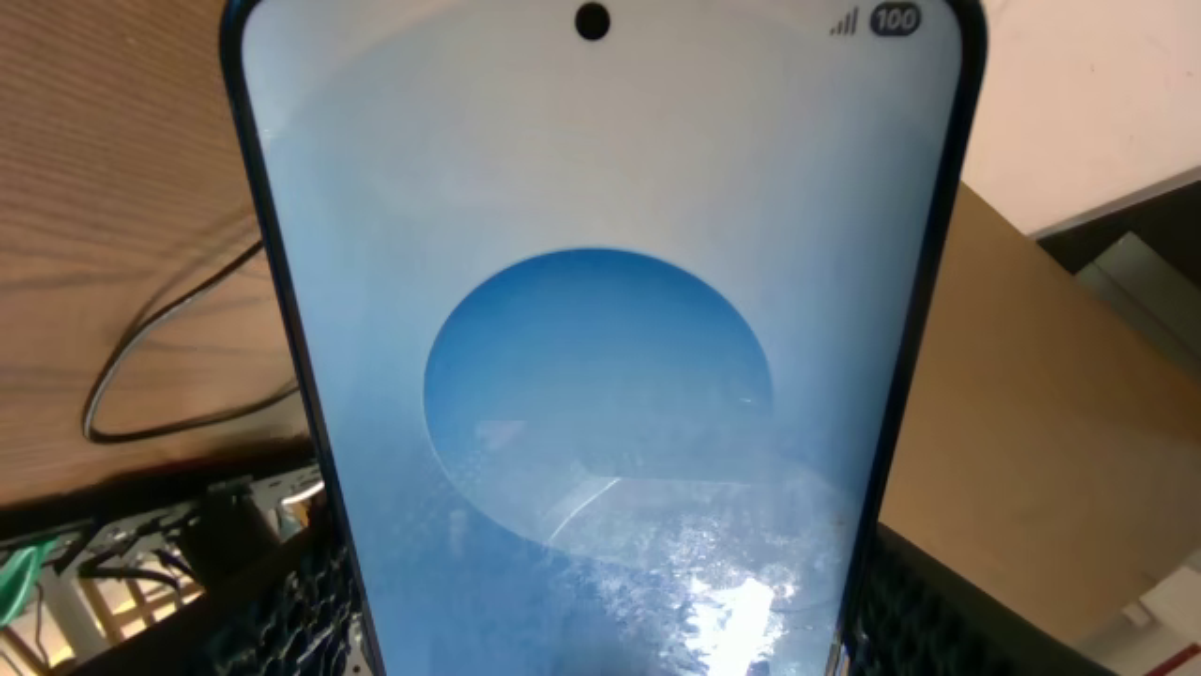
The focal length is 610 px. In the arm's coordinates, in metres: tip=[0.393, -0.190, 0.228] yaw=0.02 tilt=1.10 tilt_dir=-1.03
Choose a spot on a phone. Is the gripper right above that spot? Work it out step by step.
Phone: pixel (607, 198)
Going straight down, the gripper lands at: (598, 555)
Gap right in the image ≈ 0.029 m
Gap up in the image ≈ 0.038 m
Image right, in the arm's axes = (cos(yaw), sin(yaw)) = (cos(0.02), sin(0.02)) = (1.000, 0.020)
Image up, in the arm's axes = (-sin(yaw), cos(yaw)) = (-0.020, 1.000)
Move = gap right × image right + gap up × image up = 0.029 × (1.000, 0.020) + 0.038 × (-0.020, 1.000) = (0.028, 0.039) m
New position = tip + move = (0.393, -0.190) + (0.028, 0.039) = (0.421, -0.151) m
Length of the move = √(0.028² + 0.039²) = 0.048 m
Lined up (within 0.02 m)? 0.048 ≥ 0.02, so no
